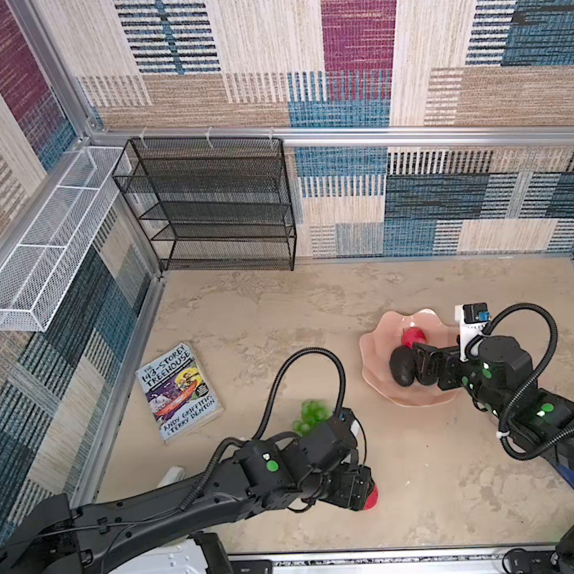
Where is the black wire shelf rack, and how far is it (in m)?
(204, 204), 1.129 m
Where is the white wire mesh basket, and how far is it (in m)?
(26, 291), 0.718 m
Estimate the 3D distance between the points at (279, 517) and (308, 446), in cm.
30.3
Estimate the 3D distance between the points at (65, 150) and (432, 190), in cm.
80.6
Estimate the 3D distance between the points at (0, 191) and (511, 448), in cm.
88.7
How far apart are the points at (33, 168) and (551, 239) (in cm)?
121.0
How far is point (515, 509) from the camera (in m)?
0.826
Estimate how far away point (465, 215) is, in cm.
117.8
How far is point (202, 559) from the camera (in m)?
0.640
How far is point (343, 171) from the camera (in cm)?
106.6
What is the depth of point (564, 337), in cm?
106.8
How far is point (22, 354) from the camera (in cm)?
76.9
